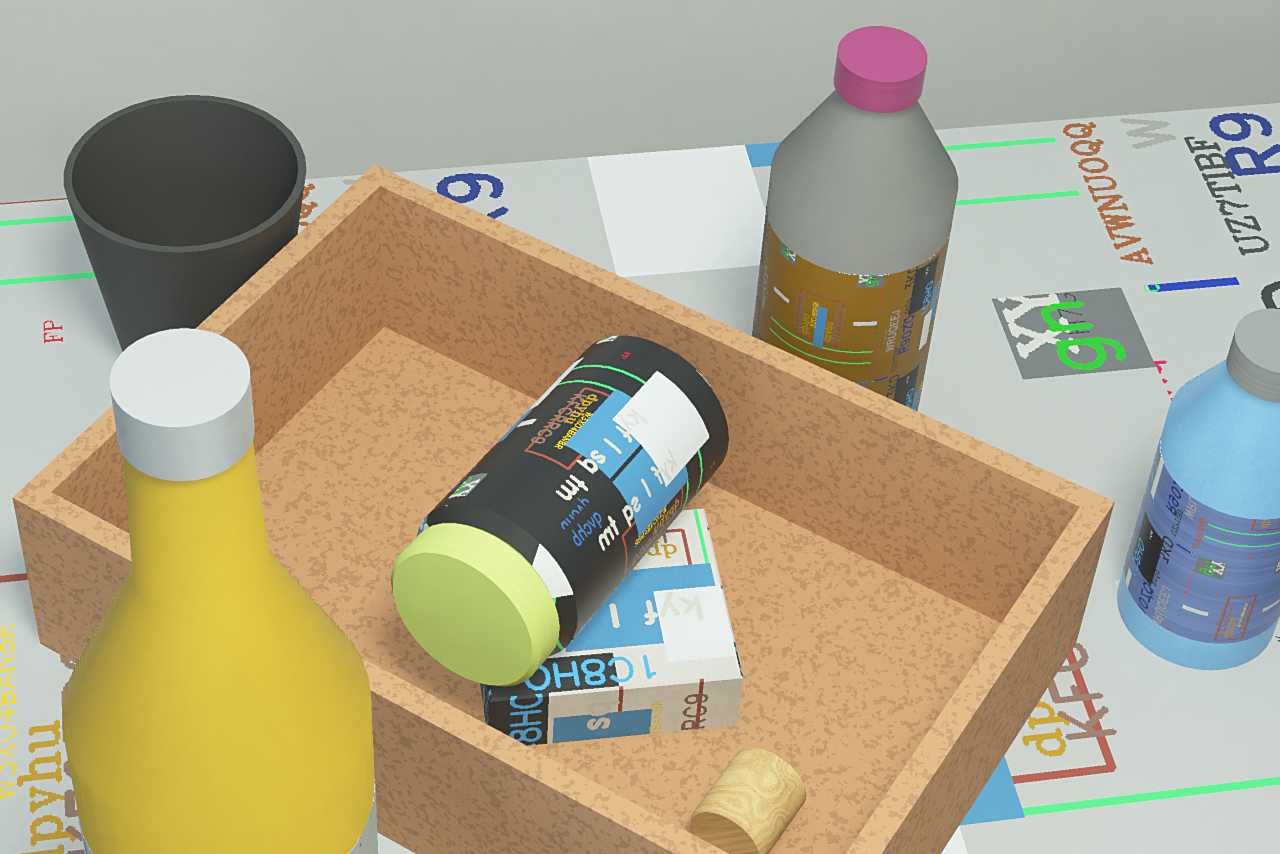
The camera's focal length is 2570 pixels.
Question: What's the camera depth reading for the bottle at [211, 644]?
[A] 29.1 centimetres [B] 59.3 centimetres
Answer: B

Question: What's the camera depth reading for the cup at [181, 200]?
[A] 36.2 centimetres [B] 22.0 centimetres [C] 97.8 centimetres [D] 59.5 centimetres
Answer: C

Question: What's the camera depth reading for the point at [942, 91]?
[A] 413.2 centimetres [B] 277.2 centimetres [C] 124.7 centimetres [D] 185.9 centimetres
Answer: C

Question: What's the camera depth reading for the cylinder at [749, 803]?
[A] 147.6 centimetres [B] 81.5 centimetres
Answer: B

Question: What's the camera depth reading for the point at [917, 402]?
[A] 559.9 centimetres [B] 310.3 centimetres [C] 171.9 centimetres [D] 95.3 centimetres
Answer: D

Question: What's the camera depth reading for the point at [360, 699]?
[A] 109.8 centimetres [B] 36.7 centimetres [C] 63.5 centimetres [D] 190.1 centimetres
Answer: C

Question: Which one's further back, the point at [284, 166] or the point at [462, 509]?
[A] the point at [284, 166] [B] the point at [462, 509]
Answer: A

